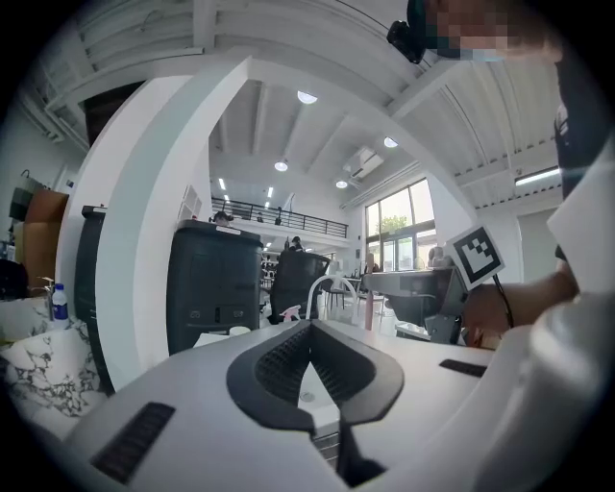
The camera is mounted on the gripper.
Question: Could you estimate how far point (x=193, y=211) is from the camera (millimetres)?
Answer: Around 1948 millimetres

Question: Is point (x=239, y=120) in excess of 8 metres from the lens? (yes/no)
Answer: No

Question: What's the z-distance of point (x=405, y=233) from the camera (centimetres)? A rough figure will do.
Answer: Around 479 centimetres

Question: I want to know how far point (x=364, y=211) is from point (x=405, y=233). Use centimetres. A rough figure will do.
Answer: Around 241 centimetres

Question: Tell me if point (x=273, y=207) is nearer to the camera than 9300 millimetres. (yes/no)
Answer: Yes

